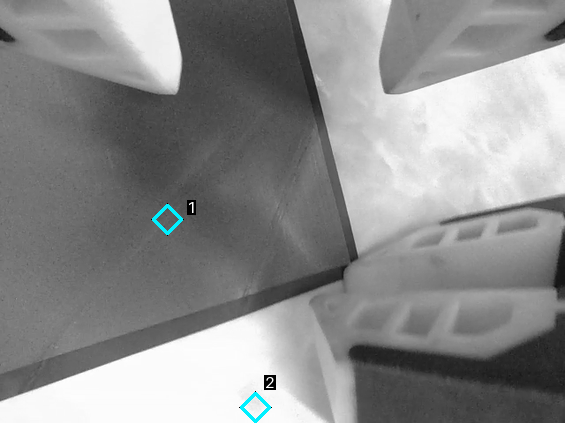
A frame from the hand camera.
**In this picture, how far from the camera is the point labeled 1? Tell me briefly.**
About 10.7 cm from the camera.

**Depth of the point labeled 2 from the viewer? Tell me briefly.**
About 11.2 cm.

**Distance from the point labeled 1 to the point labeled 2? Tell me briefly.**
Estimated: 6.7 cm.

